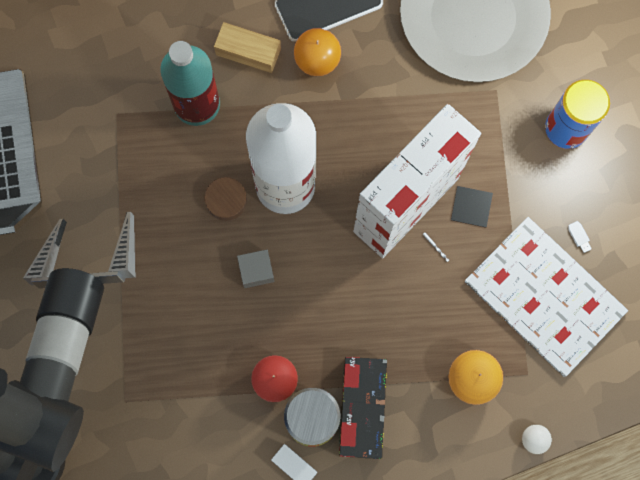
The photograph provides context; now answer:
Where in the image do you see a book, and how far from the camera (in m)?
[546, 296], 1.526 m

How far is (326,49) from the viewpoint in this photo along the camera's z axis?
155.0 centimetres

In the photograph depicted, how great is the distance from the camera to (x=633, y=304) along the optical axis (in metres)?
1.536

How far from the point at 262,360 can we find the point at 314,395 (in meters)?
0.111

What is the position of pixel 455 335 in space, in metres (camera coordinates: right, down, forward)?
(0.194, 0.137, 1.523)

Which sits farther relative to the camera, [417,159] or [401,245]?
[401,245]

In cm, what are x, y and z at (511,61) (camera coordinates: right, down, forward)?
(28.7, -26.8, 159.7)

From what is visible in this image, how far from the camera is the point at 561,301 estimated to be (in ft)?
5.001

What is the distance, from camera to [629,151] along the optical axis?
5.201ft

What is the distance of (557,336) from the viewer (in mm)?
1514

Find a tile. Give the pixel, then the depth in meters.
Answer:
(471, 206), 1.561 meters

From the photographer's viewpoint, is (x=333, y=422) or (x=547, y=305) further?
(x=547, y=305)

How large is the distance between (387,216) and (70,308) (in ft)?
1.318

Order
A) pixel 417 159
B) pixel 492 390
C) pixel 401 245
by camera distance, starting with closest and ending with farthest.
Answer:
pixel 417 159, pixel 492 390, pixel 401 245

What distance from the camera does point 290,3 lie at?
63.88 inches

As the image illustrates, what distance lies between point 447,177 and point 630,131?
0.344 m

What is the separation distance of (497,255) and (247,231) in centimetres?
36.4

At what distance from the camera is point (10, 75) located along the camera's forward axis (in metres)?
1.591

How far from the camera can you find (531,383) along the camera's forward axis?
4.958ft
